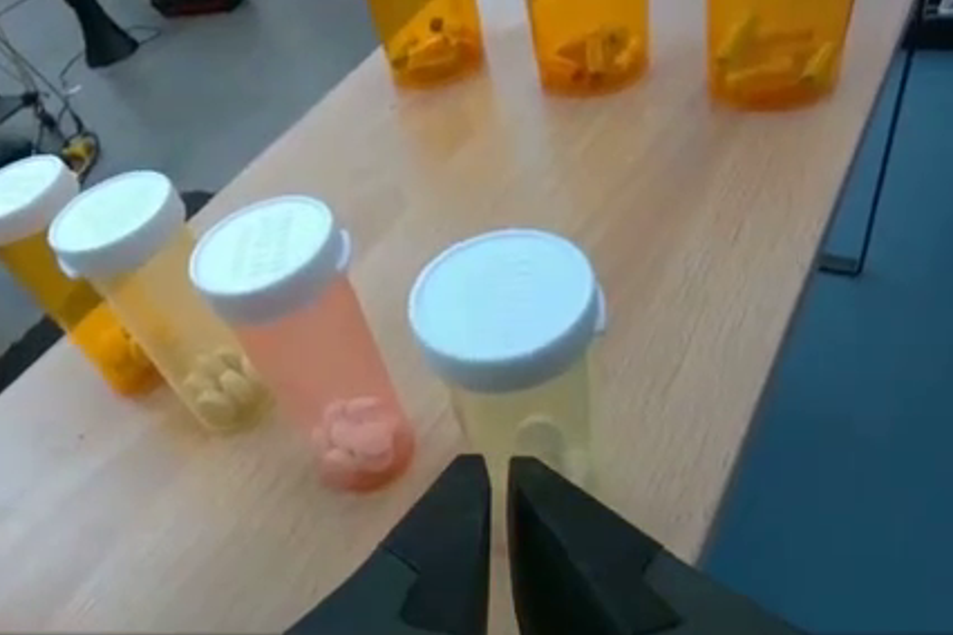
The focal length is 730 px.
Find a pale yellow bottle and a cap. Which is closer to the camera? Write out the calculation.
Pale yellow bottle: at (506, 298), depth: about 10.0 cm
Cap: at (10, 206), depth: about 15.8 cm
Comparison: 10.0 < 15.8
Answer: pale yellow bottle
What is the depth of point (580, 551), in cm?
7.3
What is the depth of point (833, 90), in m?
0.216
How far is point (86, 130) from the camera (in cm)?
277.9
